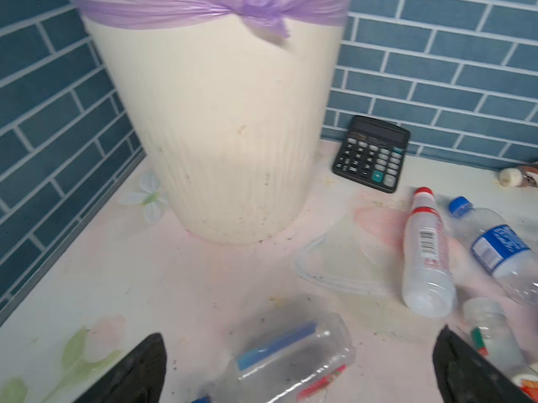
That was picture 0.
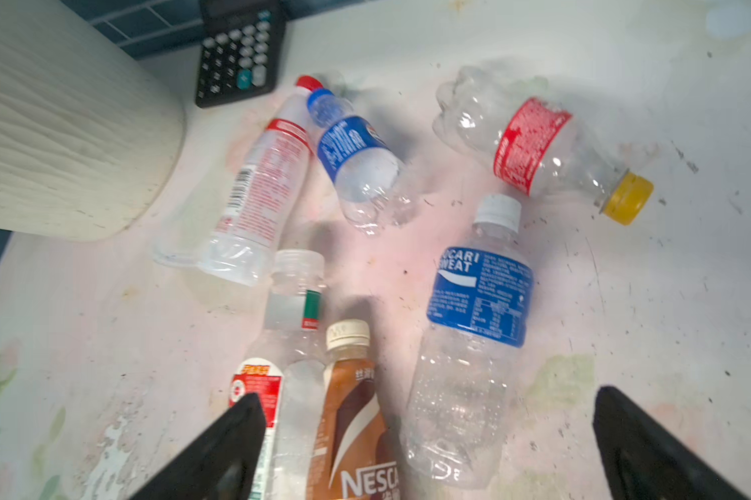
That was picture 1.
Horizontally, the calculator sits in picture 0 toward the right.
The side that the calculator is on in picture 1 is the left.
